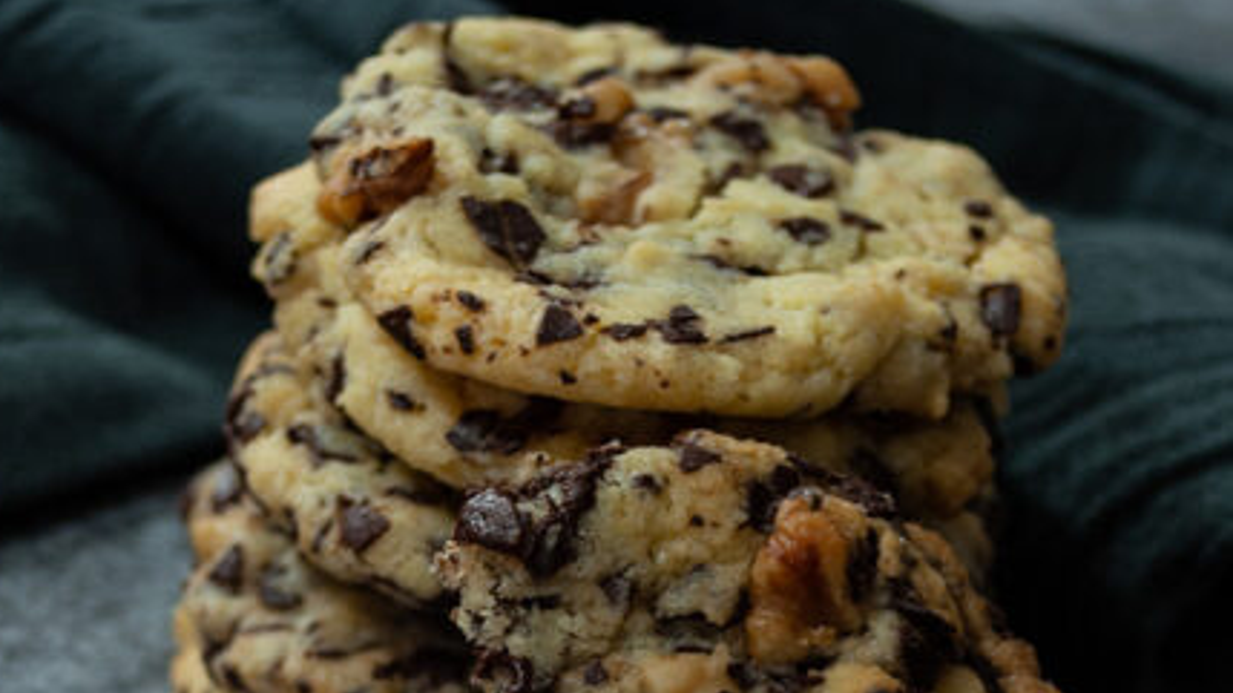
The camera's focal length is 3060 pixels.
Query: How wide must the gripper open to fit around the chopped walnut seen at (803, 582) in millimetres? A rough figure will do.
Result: 10 millimetres
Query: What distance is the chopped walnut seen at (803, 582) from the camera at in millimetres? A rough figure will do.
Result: 293 millimetres
